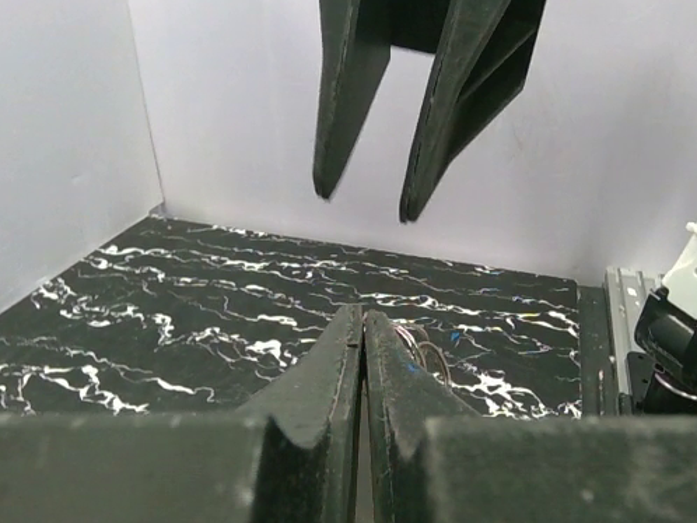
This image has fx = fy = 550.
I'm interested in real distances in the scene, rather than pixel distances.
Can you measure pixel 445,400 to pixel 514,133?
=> 0.690m.
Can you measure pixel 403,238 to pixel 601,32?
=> 0.384m.
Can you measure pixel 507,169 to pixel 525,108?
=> 0.087m.
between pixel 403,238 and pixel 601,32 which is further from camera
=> Pixel 403,238.
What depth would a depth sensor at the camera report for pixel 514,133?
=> 0.715m.
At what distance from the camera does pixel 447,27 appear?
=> 0.154m.
